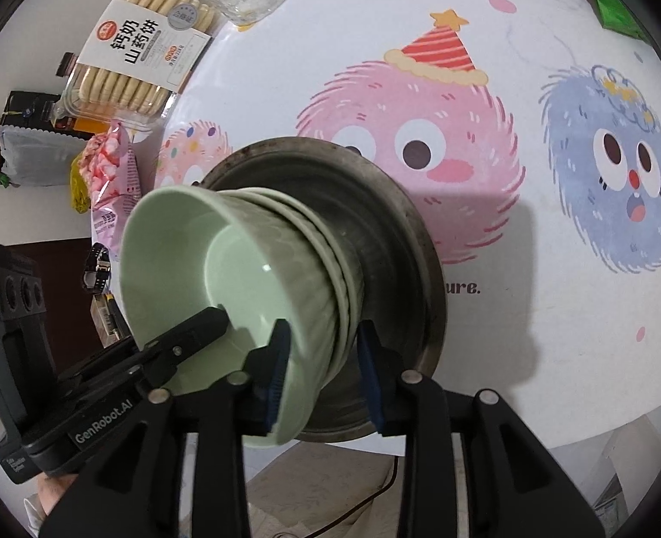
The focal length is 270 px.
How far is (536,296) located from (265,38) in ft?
1.048

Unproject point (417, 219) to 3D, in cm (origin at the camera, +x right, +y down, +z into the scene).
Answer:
(3.7, -2.1, 10.7)

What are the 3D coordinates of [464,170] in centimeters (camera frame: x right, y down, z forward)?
(8.5, -6.1, 14.3)

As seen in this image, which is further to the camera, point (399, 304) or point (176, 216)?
point (399, 304)

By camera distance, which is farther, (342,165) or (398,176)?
(398,176)

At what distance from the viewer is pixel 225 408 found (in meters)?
0.063

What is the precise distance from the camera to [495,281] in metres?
0.144

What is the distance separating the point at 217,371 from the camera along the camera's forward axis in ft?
0.475

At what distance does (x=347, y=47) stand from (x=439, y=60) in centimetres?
7.4

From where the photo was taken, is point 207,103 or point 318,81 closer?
point 318,81

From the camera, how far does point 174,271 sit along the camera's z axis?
0.135 meters

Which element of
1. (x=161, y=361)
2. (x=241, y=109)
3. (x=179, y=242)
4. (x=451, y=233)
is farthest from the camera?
(x=241, y=109)

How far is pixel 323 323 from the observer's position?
0.326 feet

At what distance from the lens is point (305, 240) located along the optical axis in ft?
0.358

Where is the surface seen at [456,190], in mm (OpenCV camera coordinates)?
(79, -48, 147)

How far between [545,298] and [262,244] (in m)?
0.173

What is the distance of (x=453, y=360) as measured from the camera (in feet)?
0.527

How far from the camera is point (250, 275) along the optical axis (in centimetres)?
14.1

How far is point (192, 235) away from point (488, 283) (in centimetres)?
17.8

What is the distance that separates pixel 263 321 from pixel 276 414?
77 mm

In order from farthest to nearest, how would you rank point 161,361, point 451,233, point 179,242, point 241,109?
point 241,109 → point 451,233 → point 179,242 → point 161,361

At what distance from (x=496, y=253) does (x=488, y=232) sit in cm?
1.4

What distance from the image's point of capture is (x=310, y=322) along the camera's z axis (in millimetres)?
89
